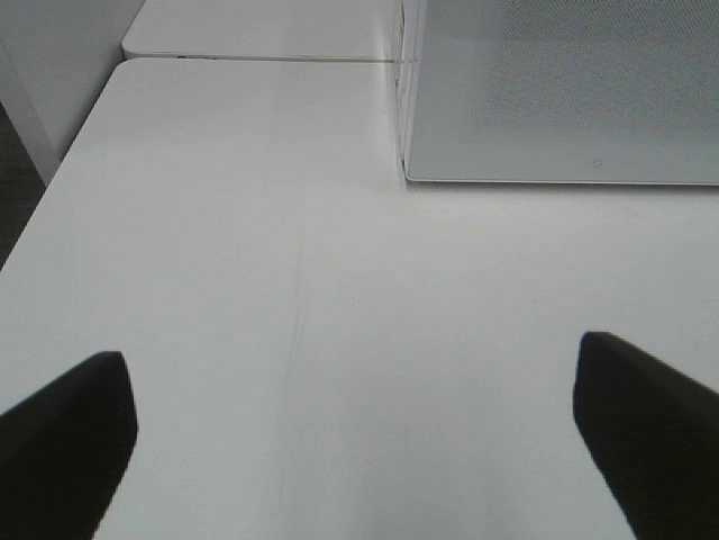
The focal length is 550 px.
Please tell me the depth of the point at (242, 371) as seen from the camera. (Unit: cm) about 40.6 cm
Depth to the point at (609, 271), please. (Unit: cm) about 47.4 cm
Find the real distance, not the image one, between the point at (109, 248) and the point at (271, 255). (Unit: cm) about 14.1 cm
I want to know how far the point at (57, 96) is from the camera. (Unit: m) about 0.569 m
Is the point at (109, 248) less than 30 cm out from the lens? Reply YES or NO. NO
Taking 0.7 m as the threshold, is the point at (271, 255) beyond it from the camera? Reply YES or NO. NO
